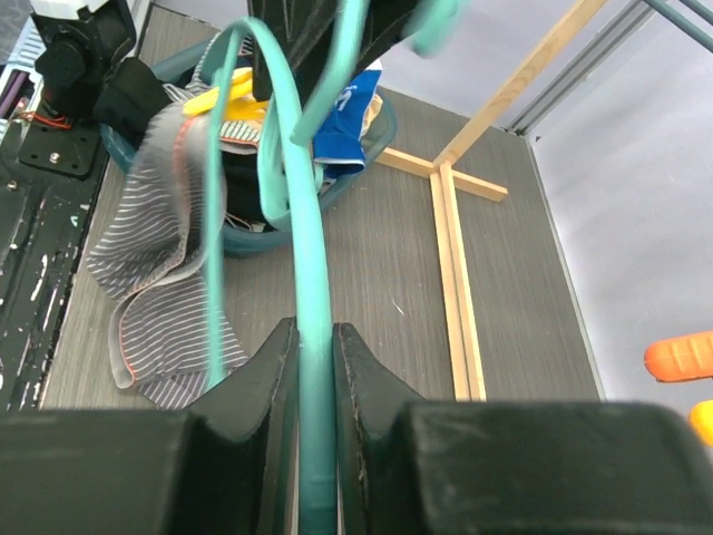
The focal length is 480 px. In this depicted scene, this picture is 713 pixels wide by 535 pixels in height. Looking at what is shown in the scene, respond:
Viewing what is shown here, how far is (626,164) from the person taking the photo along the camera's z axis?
795mm

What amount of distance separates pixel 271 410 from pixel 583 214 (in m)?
0.874

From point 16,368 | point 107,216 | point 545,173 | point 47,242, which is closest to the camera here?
point 16,368

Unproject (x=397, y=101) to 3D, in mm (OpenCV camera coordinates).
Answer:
(69, -288, 850)

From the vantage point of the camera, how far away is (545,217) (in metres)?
0.879

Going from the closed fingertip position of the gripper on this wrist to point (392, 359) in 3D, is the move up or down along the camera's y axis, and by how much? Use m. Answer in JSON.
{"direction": "down", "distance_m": 0.092}

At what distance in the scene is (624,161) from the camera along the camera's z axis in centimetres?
79.9

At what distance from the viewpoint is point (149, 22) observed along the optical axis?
0.676m

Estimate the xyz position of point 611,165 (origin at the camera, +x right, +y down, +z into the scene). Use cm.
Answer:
(41.7, -16.8, 82.0)

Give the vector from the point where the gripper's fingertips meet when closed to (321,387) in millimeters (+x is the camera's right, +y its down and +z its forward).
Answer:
(4, 9, -32)

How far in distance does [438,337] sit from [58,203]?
475 millimetres

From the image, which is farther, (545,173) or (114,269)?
(545,173)

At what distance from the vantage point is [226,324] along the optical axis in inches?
19.68

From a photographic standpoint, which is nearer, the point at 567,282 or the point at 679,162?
the point at 679,162

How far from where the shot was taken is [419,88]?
3.060 feet

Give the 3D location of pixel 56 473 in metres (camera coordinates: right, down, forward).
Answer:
(-0.019, 0.013, 0.029)

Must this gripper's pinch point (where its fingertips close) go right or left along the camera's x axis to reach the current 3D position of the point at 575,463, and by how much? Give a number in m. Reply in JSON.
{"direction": "right", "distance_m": 0.027}

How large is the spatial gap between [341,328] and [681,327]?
27.20 inches

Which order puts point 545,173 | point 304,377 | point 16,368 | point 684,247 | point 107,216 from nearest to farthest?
point 304,377 < point 16,368 < point 107,216 < point 684,247 < point 545,173

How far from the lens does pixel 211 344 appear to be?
0.478 meters

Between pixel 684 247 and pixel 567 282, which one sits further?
pixel 567 282

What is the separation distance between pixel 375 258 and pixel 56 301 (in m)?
0.381

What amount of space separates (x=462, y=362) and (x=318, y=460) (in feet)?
1.734

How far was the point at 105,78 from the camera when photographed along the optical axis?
481mm

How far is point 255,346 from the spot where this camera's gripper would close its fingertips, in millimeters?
386

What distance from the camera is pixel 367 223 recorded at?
67.8cm

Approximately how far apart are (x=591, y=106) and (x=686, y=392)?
50.9 centimetres
